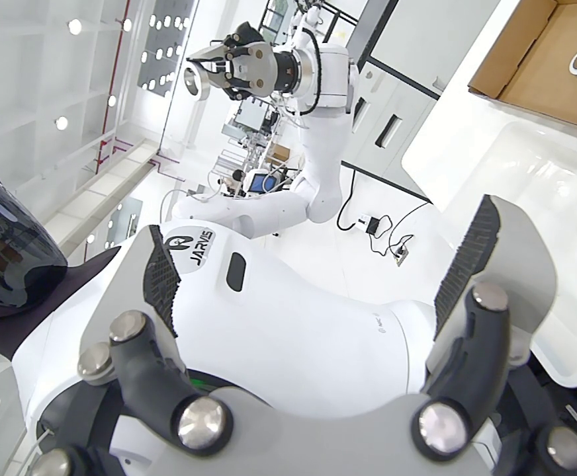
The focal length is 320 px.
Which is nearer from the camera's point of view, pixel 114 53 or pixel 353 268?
pixel 353 268

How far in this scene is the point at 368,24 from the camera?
954 mm

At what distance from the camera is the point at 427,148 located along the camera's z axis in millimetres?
771

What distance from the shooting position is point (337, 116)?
542 millimetres

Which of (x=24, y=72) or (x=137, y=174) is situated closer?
(x=24, y=72)

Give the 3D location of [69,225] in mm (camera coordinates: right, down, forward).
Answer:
(-3769, -220, 5788)

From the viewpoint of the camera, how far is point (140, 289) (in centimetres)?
9.4

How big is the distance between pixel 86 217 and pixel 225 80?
642.5cm

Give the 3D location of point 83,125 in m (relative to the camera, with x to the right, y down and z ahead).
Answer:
(-3.693, -1.986, 5.836)

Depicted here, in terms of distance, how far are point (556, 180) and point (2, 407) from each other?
5.769 m

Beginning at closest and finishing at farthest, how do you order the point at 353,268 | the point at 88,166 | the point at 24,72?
the point at 353,268, the point at 24,72, the point at 88,166

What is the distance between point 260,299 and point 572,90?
56.9 cm

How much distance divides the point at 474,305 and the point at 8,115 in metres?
6.079

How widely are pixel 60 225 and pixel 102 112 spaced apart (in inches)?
86.72

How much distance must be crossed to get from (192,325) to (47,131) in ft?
20.865

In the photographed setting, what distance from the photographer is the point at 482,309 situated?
7.3cm

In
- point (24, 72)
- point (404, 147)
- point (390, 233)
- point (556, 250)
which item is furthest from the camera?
point (24, 72)

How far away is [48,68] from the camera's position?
467.1 cm

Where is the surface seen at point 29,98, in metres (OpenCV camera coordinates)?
(-3.707, -1.971, 4.614)

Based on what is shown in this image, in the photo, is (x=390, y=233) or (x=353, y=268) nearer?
(x=390, y=233)

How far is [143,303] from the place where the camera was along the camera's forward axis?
91mm

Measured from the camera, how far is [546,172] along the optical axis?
433mm

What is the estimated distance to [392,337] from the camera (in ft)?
1.517
